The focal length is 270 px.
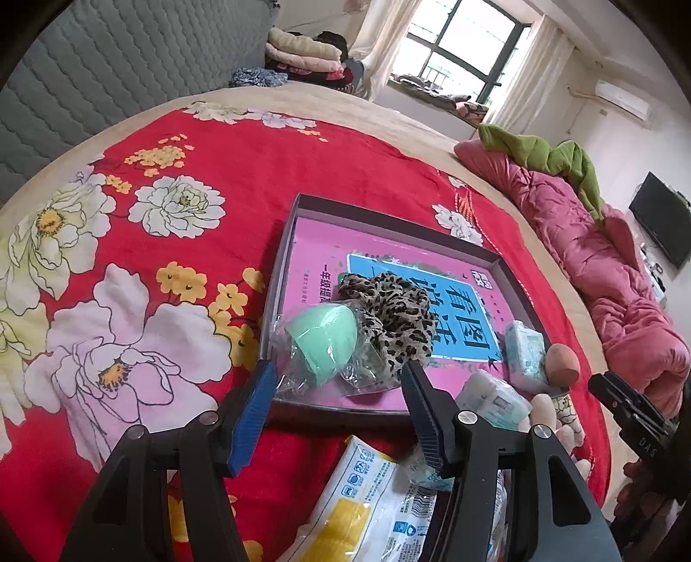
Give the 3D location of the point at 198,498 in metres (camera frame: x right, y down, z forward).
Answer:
(-0.033, 0.046, 0.041)

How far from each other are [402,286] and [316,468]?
0.163m

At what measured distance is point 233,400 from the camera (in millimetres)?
83

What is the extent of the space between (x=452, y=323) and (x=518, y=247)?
377 mm

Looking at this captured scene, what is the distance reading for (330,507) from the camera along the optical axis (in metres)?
0.114

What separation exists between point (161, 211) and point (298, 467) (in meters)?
0.247

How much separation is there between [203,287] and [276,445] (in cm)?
12.1

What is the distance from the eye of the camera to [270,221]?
0.859ft

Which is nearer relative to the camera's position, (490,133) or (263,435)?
(263,435)

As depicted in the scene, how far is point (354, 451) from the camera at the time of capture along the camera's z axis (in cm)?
13.6

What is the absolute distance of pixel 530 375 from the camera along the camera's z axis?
0.201 m

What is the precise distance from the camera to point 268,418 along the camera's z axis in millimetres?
138

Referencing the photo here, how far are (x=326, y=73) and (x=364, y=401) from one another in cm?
183.9

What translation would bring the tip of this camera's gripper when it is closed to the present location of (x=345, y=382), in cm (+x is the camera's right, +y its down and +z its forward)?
(0.3, 1.4, 1.5)

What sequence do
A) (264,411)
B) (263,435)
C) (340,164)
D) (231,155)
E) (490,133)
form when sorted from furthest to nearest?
(490,133) > (340,164) > (231,155) > (263,435) > (264,411)

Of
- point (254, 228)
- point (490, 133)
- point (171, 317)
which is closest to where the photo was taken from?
point (171, 317)

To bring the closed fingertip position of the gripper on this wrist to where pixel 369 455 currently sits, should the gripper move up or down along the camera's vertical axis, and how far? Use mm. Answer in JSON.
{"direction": "down", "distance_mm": 58}

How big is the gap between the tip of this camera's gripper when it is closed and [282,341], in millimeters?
33

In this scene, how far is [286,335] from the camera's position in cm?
13.8

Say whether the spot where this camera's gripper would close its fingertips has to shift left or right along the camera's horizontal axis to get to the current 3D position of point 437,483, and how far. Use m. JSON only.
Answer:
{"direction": "right", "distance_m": 0.057}

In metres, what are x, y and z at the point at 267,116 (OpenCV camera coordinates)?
(-0.158, -0.388, 0.463)

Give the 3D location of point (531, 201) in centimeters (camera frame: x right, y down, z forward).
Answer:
(70.0, -35.0, 75.1)

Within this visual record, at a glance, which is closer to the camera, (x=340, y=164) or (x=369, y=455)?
(x=369, y=455)

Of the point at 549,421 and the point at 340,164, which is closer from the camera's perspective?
the point at 549,421

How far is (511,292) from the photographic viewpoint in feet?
1.032

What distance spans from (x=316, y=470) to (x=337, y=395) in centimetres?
4.7

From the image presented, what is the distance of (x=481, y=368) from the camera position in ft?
0.734
